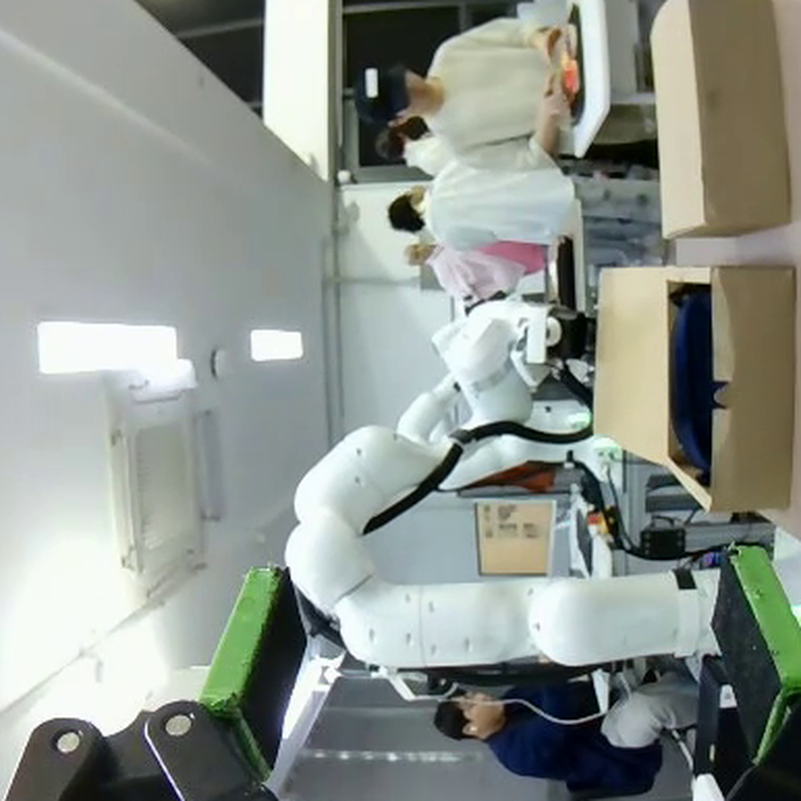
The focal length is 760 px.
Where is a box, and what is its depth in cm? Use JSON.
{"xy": [754, 299], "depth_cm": 68.0}
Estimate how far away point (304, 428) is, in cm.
518.1
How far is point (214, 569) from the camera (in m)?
3.54
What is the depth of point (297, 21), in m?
5.78
